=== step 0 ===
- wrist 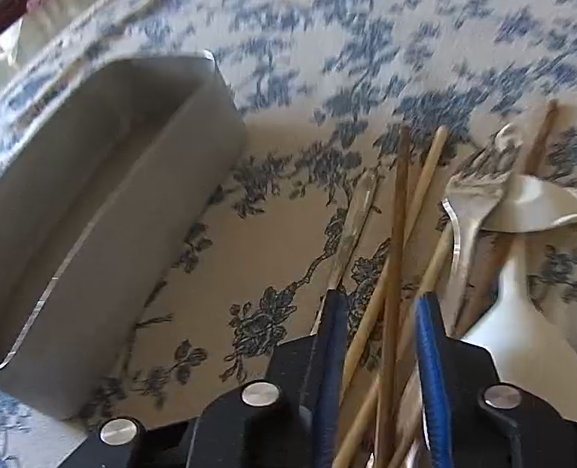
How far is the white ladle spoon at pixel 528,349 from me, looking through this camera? 124 millimeters.
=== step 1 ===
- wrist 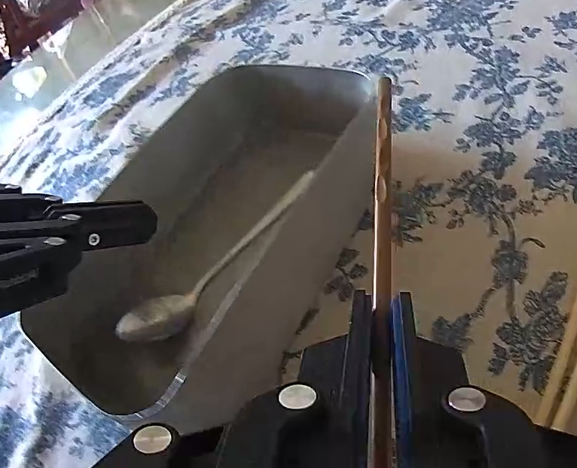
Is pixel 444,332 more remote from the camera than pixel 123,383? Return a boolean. False
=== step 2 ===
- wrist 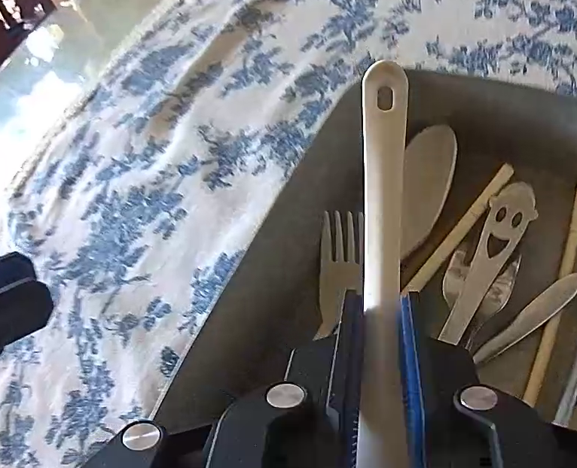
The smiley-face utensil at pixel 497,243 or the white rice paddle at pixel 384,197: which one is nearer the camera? The white rice paddle.
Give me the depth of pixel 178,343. 229 millimeters.
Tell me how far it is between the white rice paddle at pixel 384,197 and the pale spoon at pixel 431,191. 64 millimeters.
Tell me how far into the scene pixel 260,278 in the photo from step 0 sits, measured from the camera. 215 millimeters.
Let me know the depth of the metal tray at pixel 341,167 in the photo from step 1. 213 millimeters.
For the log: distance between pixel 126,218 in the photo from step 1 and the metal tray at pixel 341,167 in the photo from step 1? 103 millimeters.
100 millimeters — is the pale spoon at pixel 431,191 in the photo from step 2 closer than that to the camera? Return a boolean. False
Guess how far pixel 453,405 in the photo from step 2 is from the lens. 78 millimeters.
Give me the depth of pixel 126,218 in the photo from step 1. 204 millimeters.
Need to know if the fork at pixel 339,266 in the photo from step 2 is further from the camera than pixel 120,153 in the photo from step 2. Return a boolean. False
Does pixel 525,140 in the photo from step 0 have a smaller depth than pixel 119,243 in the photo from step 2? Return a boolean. True
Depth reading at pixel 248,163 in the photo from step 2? 273 millimeters.
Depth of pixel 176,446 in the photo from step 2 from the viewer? 79 millimeters.
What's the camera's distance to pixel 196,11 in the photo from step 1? 561 millimeters.
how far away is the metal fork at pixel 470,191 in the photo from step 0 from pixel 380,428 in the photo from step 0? 104 millimeters.
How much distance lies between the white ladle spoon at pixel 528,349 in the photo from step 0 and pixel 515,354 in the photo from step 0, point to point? 4 millimeters.
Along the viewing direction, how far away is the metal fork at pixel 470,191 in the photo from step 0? 185 millimeters.
